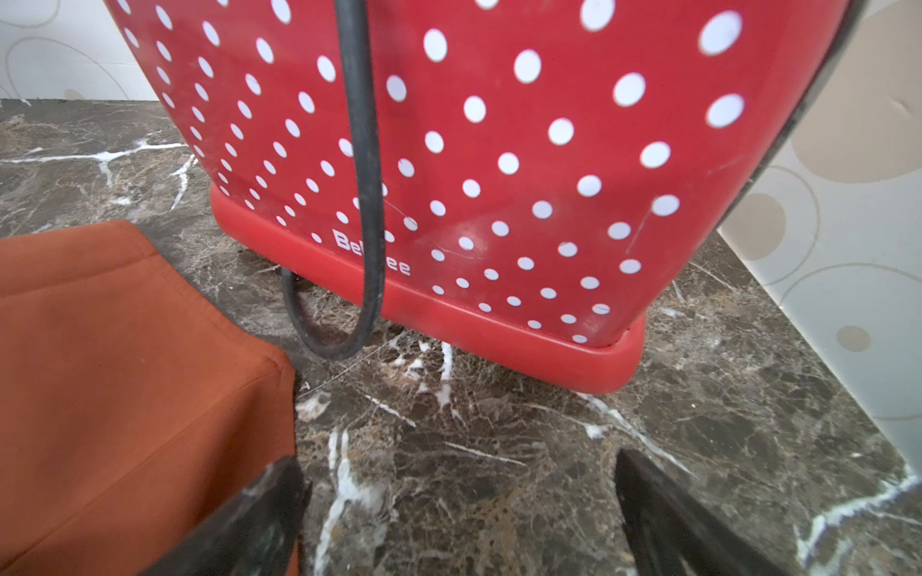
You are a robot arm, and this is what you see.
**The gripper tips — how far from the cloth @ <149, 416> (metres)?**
approx. 0.131 metres

